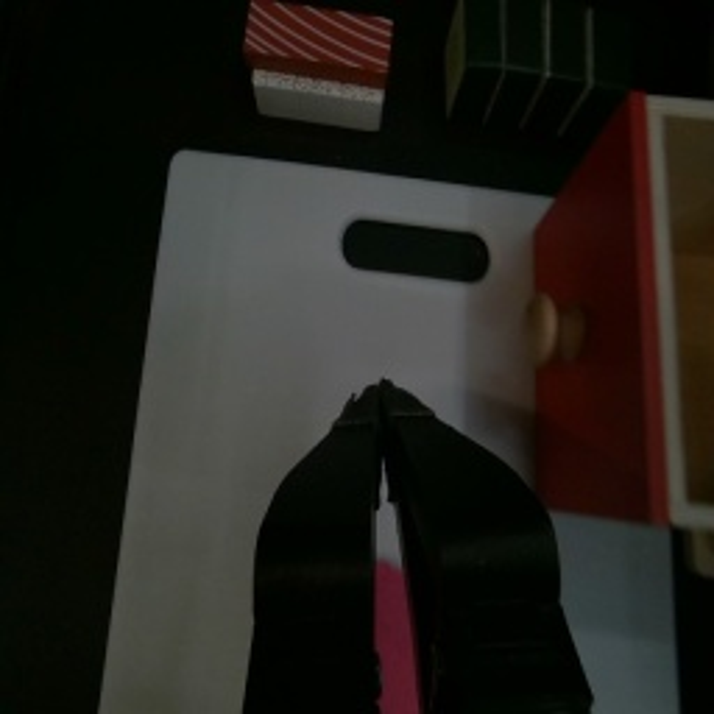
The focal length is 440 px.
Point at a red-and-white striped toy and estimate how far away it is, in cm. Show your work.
Pixel: (316, 26)
Edge pixels: (247, 55), (385, 75)
Size in pixels = sqrt((385 - 247)^2 + (75 - 55)^2) = 139 px
True size: about 6.7 cm
Depth = focal length * true size / size in pixels = 440 * 6.7 / 139 = 21.2 cm
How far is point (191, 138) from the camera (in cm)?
22.7
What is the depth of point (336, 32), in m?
0.210
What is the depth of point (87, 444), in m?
0.203
